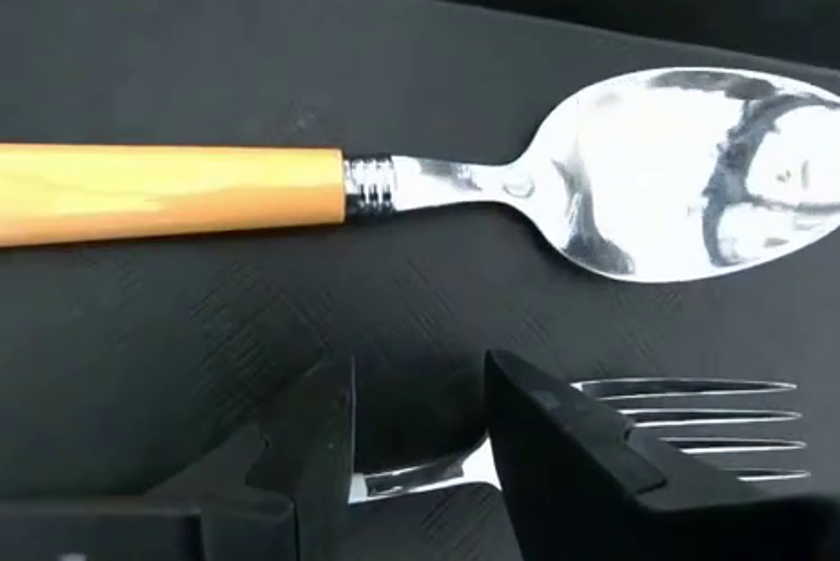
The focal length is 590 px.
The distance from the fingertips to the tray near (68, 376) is 0.064 m.
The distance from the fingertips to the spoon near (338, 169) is 0.040 m.
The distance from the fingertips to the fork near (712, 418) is 0.063 m.
